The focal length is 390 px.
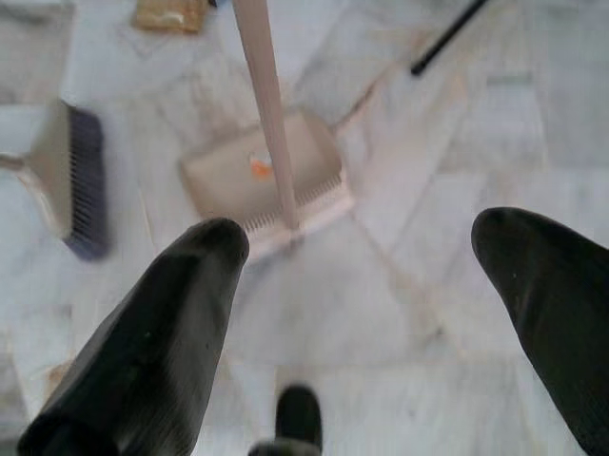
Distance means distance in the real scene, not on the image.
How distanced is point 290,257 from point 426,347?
0.894ft

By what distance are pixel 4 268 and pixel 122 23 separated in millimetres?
549

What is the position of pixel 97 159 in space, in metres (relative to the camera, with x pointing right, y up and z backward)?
(-0.391, 0.120, -0.724)

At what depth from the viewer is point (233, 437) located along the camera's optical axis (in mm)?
595

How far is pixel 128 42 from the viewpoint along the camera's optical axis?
812 mm

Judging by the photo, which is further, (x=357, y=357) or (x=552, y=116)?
(x=552, y=116)

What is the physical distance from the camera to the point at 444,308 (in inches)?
25.89

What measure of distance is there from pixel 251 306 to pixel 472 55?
2.242 feet

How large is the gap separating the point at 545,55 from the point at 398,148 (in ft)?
1.373

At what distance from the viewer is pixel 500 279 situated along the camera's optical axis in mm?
91

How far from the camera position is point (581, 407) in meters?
0.066

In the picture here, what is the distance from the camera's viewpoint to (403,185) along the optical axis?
0.713 meters

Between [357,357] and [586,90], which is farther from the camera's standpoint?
[586,90]

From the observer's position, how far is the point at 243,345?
63.2cm

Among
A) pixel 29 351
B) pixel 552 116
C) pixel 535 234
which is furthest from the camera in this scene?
pixel 552 116

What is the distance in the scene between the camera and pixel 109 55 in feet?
2.647

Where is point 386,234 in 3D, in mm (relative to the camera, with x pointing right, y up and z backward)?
(146, -21, -689)

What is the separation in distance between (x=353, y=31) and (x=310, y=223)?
0.442 metres

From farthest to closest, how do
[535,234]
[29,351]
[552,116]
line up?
[552,116]
[29,351]
[535,234]

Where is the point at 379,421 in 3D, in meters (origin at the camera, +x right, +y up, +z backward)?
(0.118, -0.315, -0.608)

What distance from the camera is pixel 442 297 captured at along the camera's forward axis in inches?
26.06

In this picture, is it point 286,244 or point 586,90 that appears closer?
point 286,244

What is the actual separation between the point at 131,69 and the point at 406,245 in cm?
65.3
